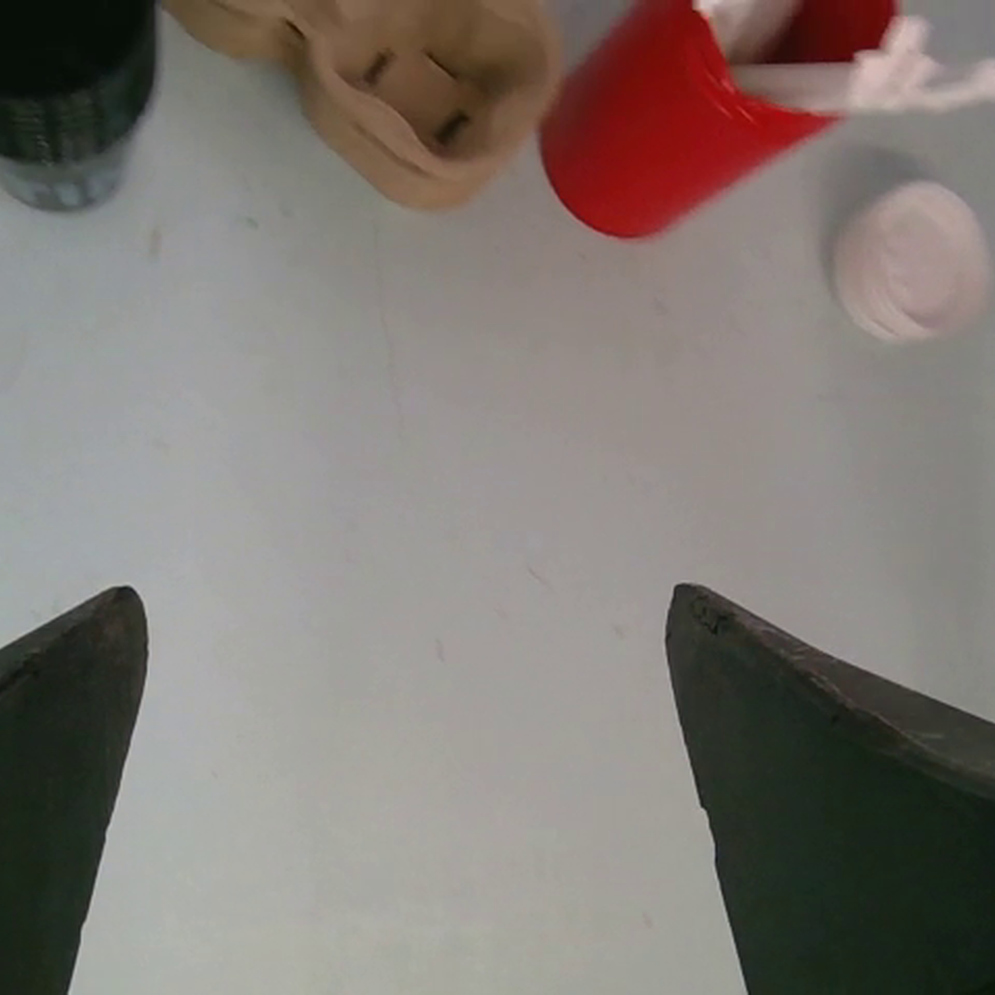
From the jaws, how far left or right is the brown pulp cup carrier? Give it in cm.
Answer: right 1.1 centimeters
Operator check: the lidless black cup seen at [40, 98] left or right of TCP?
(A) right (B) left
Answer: (B)
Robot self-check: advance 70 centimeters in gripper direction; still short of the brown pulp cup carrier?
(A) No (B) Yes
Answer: (A)
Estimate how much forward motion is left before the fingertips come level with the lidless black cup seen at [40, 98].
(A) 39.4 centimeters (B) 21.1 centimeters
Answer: (B)
